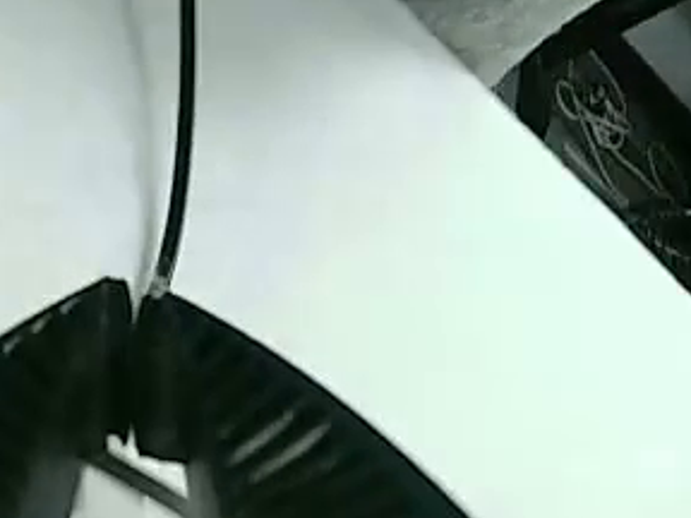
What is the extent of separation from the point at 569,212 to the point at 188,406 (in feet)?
1.537

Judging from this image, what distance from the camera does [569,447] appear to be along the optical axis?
48.4 cm

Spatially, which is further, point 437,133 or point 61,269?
point 437,133

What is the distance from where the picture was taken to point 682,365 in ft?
1.935

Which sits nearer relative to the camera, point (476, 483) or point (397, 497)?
point (397, 497)

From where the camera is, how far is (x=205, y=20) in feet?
1.331

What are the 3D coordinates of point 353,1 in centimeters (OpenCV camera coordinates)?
(0.4, -11.7, 49.5)

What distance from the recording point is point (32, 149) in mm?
321

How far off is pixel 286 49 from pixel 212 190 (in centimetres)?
9.2

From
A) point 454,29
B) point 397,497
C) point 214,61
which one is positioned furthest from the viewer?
point 454,29

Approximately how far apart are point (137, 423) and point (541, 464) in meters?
0.354

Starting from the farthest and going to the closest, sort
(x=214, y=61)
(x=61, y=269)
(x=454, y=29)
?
1. (x=454, y=29)
2. (x=214, y=61)
3. (x=61, y=269)

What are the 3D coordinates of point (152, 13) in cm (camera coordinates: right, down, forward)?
(-6.9, -8.9, 38.6)

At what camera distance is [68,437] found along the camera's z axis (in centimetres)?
11.3

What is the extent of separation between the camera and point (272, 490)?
10.2 centimetres

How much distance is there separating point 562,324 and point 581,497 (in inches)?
3.14

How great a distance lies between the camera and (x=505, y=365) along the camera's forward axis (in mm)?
471

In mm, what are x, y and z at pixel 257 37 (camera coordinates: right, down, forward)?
(-34, -88, 427)

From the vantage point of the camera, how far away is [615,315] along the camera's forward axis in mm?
559

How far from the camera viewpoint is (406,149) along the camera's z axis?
47.8 centimetres

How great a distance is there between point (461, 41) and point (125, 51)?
208 millimetres

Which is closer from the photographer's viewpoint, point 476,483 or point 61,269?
point 61,269

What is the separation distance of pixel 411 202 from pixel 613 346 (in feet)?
0.460
